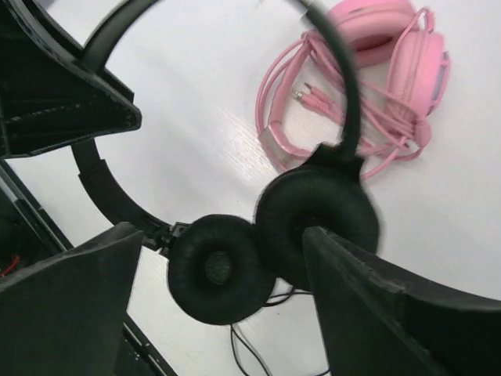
(1) So if the pink headset at (384, 34) were to go to where the black headphones at (228, 254) is, what's that move in the camera's left/right, up/down and forward/back? [inches] Count right and down and forward as positive.
Solution: (-6.4, 7.8, -5.6)
(2) Imagine someone sliding the pink headset over to the padded ear cup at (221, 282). Right or left, in the image?
Solution: left
(3) Does the padded ear cup have a width above 1.5 in? Answer yes or no.
Solution: Yes
